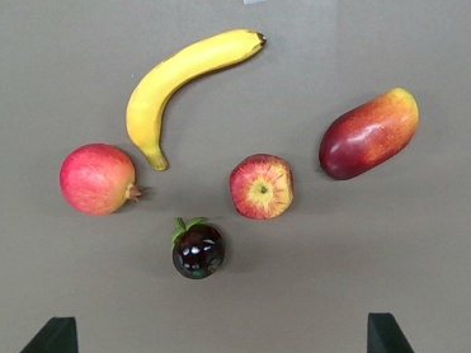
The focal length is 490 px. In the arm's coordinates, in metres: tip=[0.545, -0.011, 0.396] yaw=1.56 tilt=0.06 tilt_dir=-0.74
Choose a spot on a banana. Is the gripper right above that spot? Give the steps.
Banana: at (179, 85)
Going straight down, the gripper lands at: (261, 152)
Offset right in the picture: about -0.088 m
Offset up in the picture: about 0.072 m
Picture right, in the arm's axes = (cos(yaw), sin(yaw)) = (cos(1.56), sin(1.56)) = (0.011, 1.000)
Picture up, in the arm's axes = (-sin(yaw), cos(yaw)) = (-1.000, 0.011)
Move = offset right * picture right + offset up * picture up = -0.088 * (0.011, 1.000) + 0.072 * (-1.000, 0.011) = (-0.073, -0.087) m
New position = tip + move = (0.545, -0.011) + (-0.073, -0.087) = (0.472, -0.098) m
Length of the move = sqrt((-0.073)^2 + (-0.087)^2) = 0.114 m
Lined up (within 0.02 m)? 0.114 >= 0.02, so no
